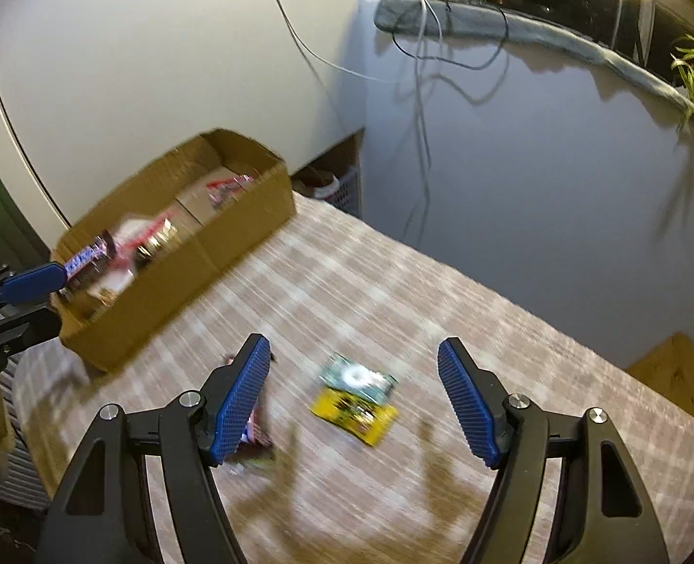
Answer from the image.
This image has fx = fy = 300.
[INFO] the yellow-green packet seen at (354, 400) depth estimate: 17.7 cm
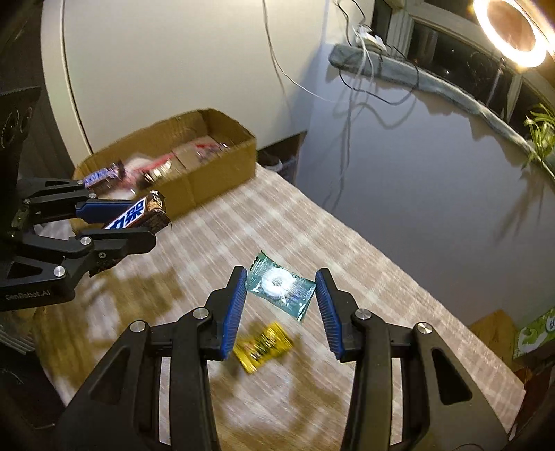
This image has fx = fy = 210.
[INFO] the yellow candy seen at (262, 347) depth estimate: 15.3 cm
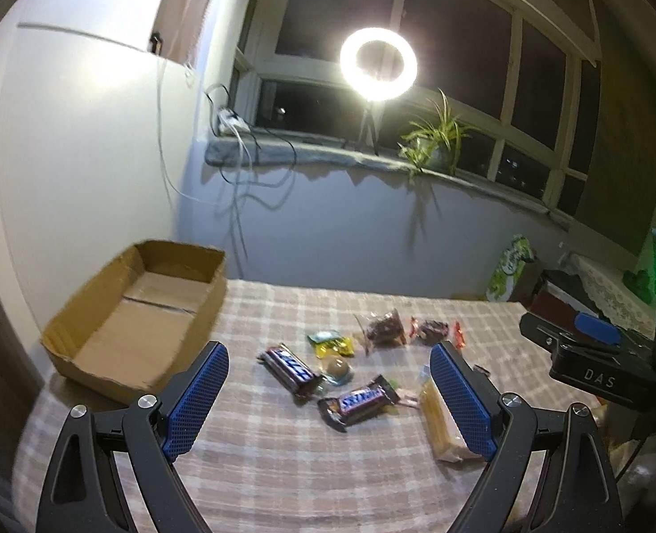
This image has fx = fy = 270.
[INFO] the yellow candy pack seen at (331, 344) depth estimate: 34.9 cm
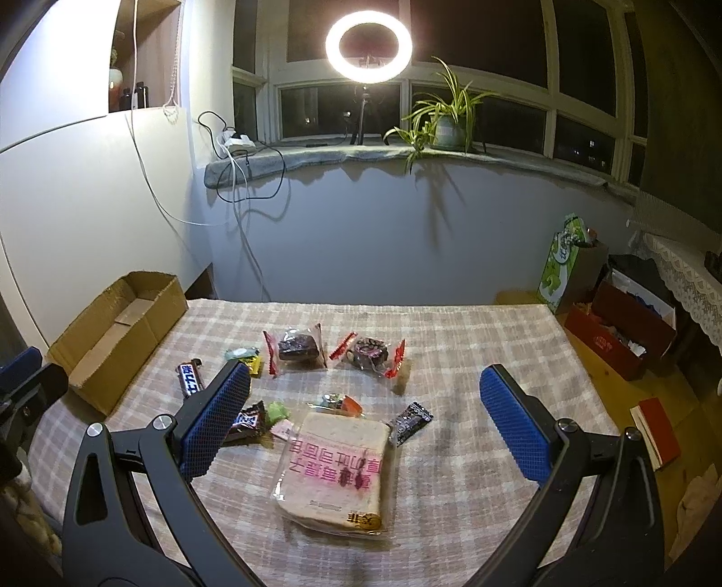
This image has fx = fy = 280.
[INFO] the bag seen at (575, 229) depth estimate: 65.3 cm
